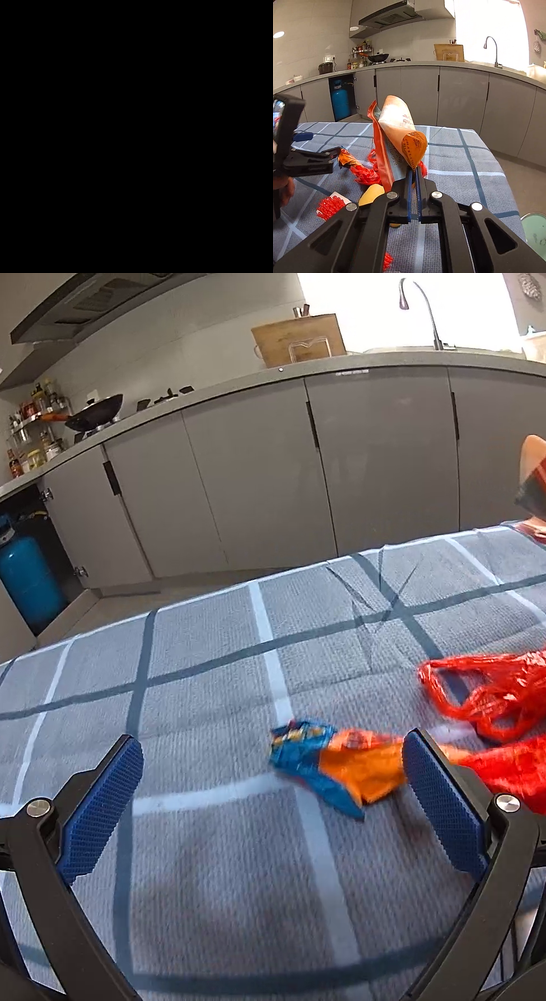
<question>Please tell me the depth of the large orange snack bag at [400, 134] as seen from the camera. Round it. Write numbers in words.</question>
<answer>Eleven centimetres.</answer>
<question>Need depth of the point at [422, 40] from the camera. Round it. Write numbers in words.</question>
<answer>One hundred forty-two centimetres.</answer>
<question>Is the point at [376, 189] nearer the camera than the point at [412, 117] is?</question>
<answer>Yes.</answer>
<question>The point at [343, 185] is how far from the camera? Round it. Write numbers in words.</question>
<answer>Twenty-two centimetres.</answer>
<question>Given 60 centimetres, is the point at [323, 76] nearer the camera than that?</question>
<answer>No.</answer>
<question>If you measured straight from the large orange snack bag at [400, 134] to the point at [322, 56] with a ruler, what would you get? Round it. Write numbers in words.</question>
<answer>Two hundred thirty-eight centimetres.</answer>
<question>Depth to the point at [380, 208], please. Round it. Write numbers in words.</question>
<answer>Six centimetres.</answer>
